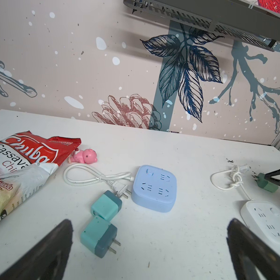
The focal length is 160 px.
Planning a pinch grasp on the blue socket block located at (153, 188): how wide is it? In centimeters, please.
Approximately 9.7 cm.

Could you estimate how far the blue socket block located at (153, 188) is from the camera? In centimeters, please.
About 34.8 cm.

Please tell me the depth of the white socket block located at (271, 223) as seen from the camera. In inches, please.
13.5 in or so.

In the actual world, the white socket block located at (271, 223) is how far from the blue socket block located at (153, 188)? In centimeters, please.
That's roughly 26.7 cm.

